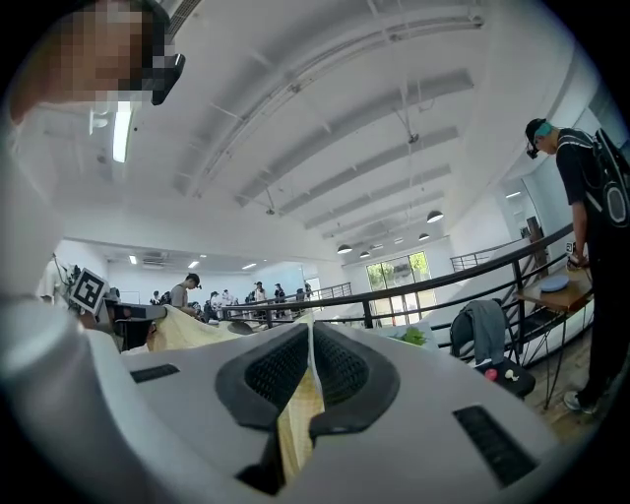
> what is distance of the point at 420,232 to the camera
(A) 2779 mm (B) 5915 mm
B
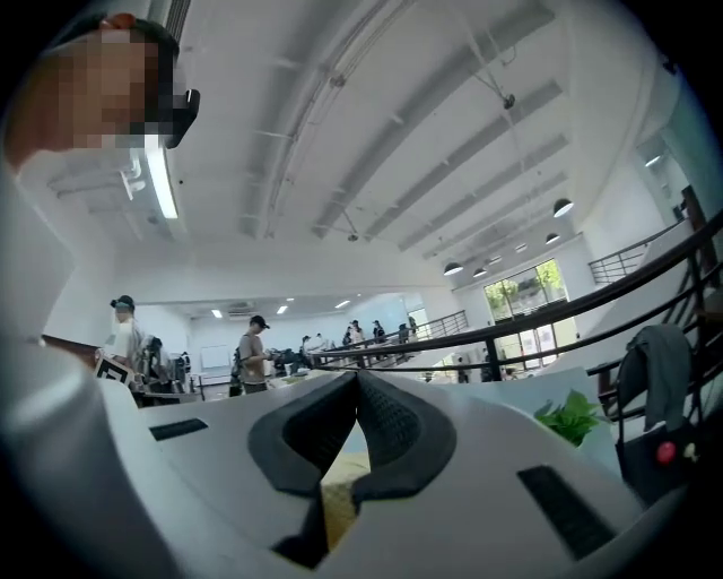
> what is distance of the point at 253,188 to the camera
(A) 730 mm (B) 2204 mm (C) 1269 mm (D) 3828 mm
B
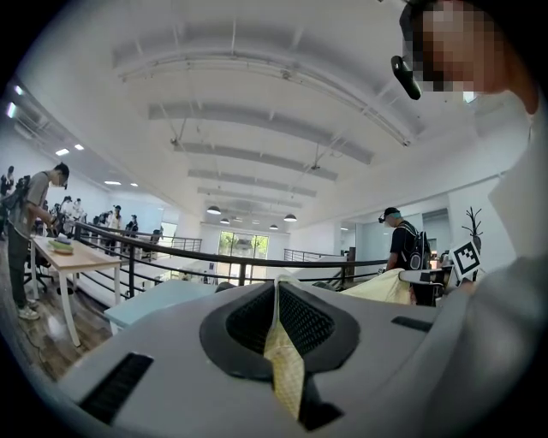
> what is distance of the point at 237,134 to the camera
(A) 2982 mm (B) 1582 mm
A
